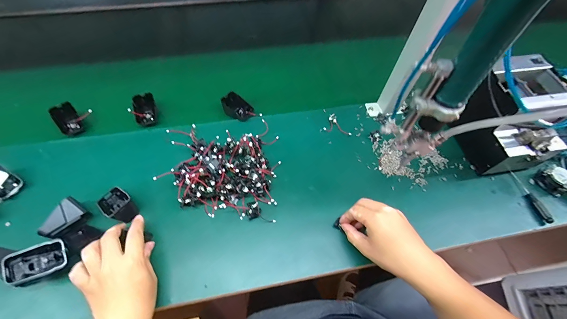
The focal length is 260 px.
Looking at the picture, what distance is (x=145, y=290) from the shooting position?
0.362m

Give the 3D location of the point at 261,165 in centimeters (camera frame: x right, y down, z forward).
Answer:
(-4.4, 1.3, 50.9)

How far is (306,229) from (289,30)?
2.636 feet

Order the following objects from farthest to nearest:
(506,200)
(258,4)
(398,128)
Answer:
(258,4) > (506,200) > (398,128)

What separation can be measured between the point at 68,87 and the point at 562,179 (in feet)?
3.551

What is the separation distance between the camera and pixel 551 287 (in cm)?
60.3

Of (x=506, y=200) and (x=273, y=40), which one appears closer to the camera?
(x=506, y=200)

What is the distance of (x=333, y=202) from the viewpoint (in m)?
0.494

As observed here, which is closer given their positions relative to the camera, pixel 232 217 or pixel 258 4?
pixel 232 217

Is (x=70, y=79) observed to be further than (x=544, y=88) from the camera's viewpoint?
Yes

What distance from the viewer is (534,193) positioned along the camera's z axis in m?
0.501

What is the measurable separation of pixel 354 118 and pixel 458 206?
27.2 centimetres

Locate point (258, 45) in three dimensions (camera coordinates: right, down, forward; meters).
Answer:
(-0.101, -0.465, 1.062)

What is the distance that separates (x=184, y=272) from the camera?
0.421 m

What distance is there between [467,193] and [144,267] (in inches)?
23.27

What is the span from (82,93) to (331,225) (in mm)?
674

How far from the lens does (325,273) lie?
0.428 metres

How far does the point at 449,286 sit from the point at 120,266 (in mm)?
451

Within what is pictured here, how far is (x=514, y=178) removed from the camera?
52.3 cm

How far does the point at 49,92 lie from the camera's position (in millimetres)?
610

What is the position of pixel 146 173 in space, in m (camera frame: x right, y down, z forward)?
(-0.279, 0.029, 0.523)

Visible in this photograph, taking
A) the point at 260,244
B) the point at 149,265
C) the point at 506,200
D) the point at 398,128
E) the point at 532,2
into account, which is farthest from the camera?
the point at 506,200

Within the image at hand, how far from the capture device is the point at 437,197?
0.504 m
